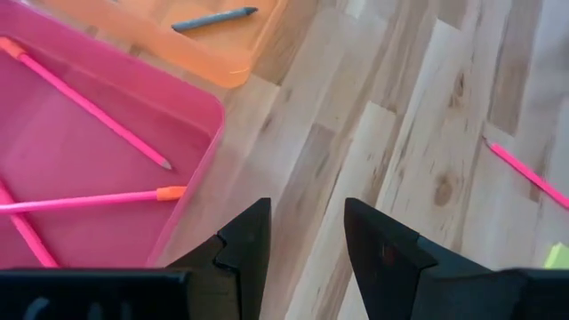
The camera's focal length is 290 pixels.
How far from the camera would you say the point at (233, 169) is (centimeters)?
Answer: 26.2 centimeters.
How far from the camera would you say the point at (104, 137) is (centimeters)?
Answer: 24.7 centimeters.
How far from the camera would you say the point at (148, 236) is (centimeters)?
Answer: 23.8 centimeters.
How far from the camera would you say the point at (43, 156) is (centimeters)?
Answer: 23.6 centimeters.
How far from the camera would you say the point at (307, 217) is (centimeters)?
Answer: 26.5 centimeters.
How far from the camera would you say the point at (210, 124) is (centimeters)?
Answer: 26.2 centimeters.
